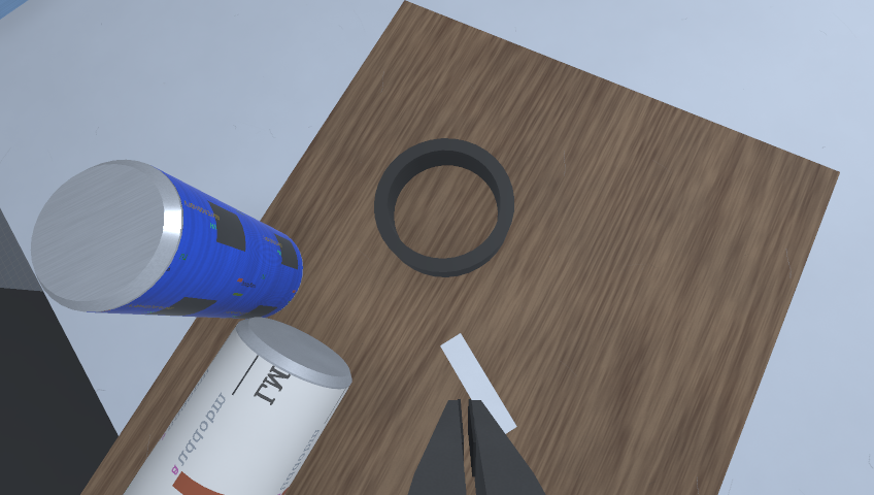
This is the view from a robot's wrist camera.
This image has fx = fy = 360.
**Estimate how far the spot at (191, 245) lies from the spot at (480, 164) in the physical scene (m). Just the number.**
0.174

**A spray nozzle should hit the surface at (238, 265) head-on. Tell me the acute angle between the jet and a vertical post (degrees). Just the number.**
90

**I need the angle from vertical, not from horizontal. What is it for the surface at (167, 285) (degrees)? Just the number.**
0

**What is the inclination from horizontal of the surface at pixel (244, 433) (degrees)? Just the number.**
20

